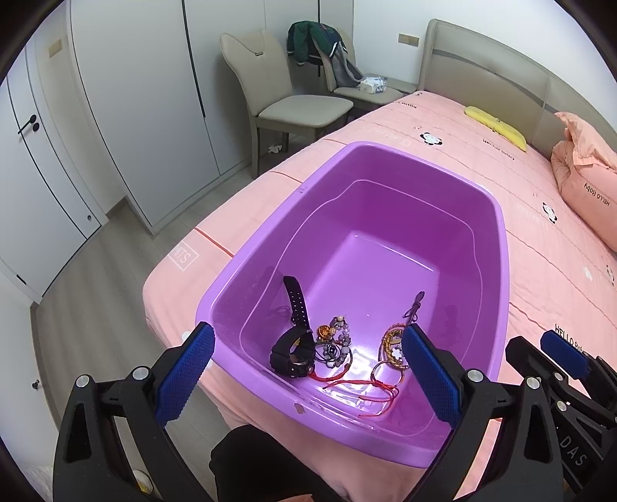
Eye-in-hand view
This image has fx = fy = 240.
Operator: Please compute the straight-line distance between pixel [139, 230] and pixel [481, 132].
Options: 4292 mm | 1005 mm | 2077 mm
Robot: 2077 mm
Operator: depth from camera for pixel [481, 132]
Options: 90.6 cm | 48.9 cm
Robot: 90.6 cm
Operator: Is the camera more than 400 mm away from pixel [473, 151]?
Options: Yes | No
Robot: Yes
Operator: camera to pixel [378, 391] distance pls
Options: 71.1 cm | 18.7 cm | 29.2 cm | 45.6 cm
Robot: 29.2 cm
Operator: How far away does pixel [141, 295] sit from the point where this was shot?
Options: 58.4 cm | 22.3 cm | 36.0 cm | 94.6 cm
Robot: 94.6 cm
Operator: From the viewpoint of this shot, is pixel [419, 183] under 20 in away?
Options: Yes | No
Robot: Yes
